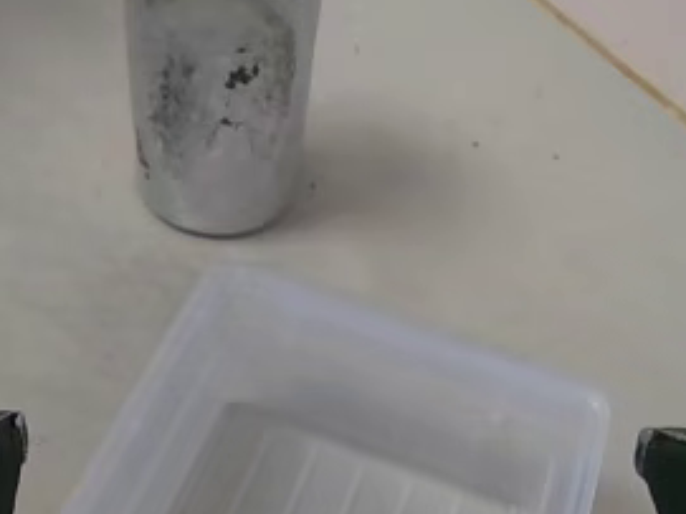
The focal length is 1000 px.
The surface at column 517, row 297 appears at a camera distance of 0.302m.
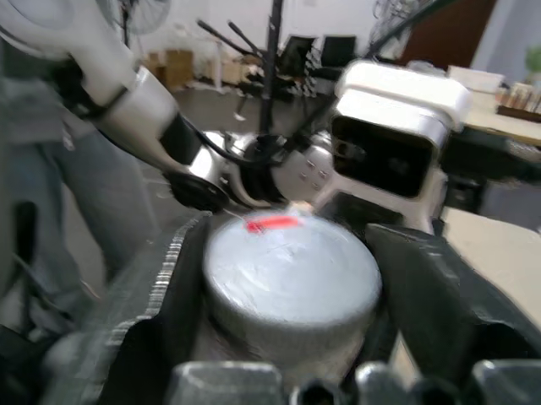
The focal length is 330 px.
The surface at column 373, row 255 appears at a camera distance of 0.099m.
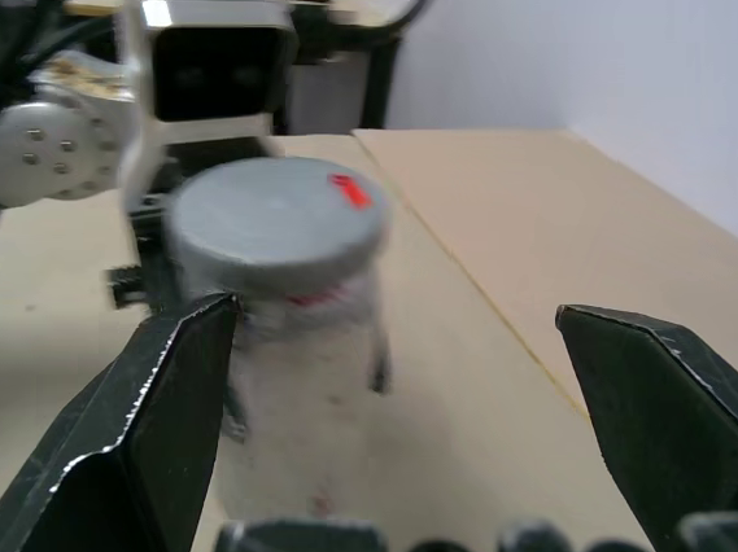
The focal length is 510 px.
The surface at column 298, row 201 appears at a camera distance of 0.128m.
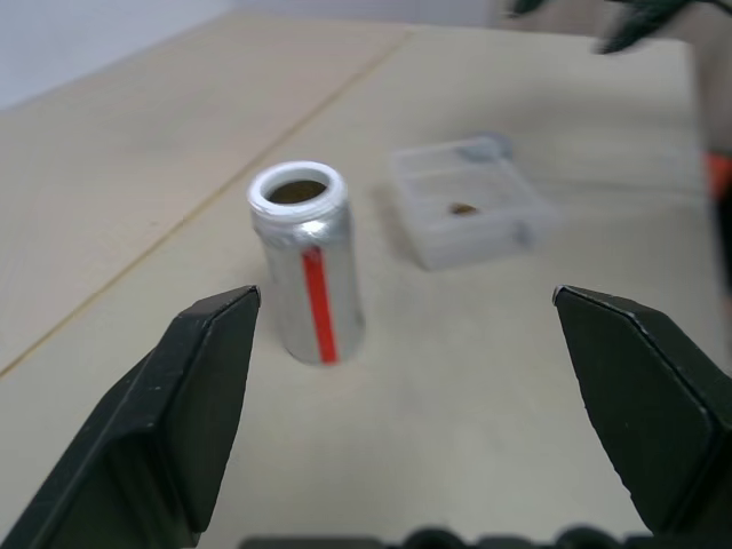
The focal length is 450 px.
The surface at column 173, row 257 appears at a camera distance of 0.333m.
